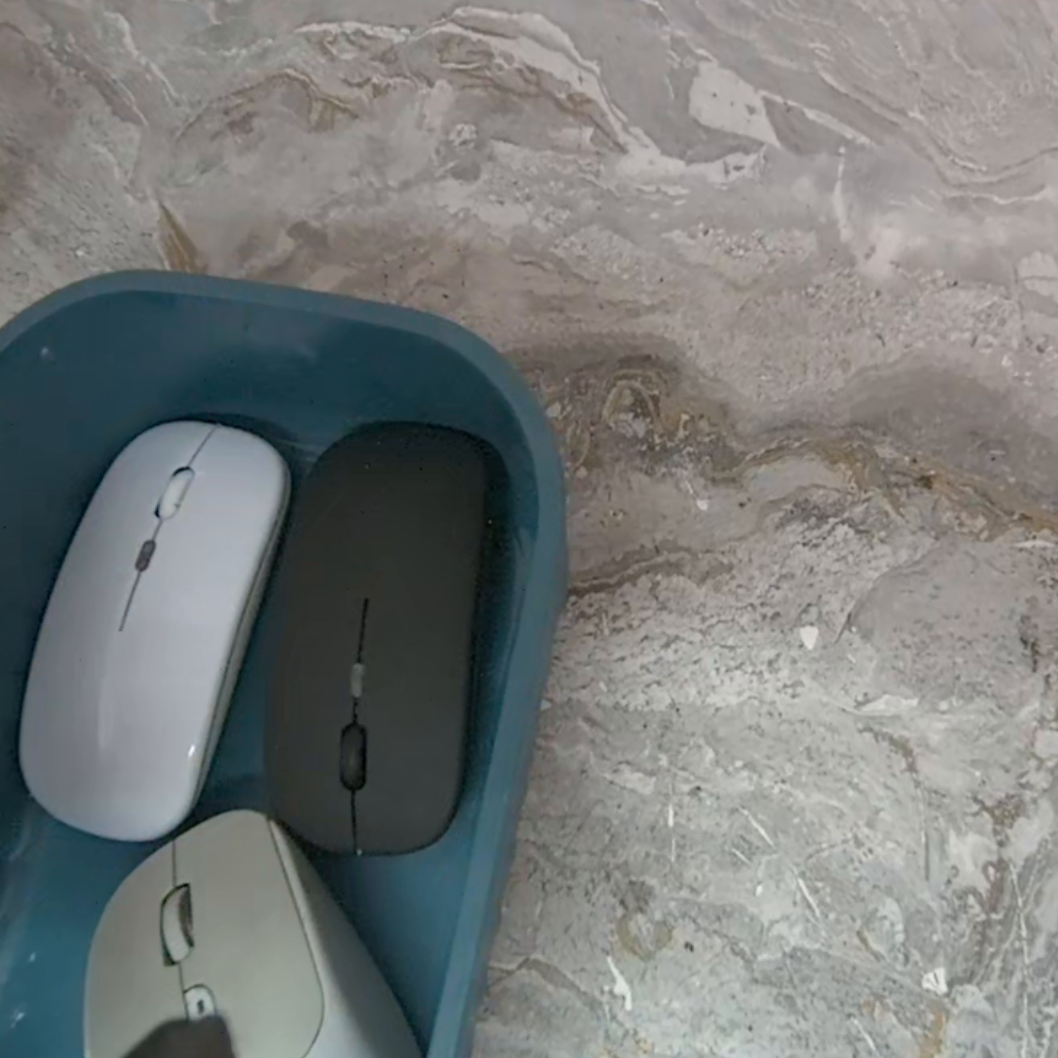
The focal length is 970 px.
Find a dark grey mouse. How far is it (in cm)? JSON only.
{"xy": [385, 542], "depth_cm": 26.2}
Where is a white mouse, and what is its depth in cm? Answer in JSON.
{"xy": [171, 547], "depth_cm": 26.9}
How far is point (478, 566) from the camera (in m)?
0.263
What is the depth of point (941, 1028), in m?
0.245
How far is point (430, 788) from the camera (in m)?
0.251
